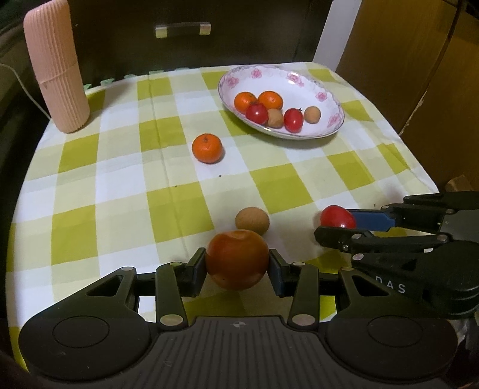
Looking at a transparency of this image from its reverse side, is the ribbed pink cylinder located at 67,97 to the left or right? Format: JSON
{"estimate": "right"}
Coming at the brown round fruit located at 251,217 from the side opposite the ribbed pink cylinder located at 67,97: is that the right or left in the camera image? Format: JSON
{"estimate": "right"}
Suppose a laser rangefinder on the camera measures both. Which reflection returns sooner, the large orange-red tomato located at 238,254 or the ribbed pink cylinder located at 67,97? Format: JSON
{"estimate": "the large orange-red tomato"}
